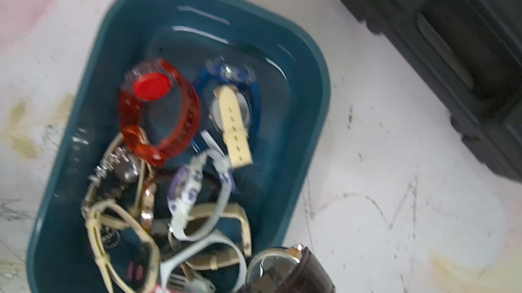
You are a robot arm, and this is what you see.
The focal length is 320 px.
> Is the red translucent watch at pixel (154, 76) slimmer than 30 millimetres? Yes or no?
No.
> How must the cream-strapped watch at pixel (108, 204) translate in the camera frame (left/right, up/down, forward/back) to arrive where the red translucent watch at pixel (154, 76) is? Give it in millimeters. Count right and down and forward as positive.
33, -92, 9
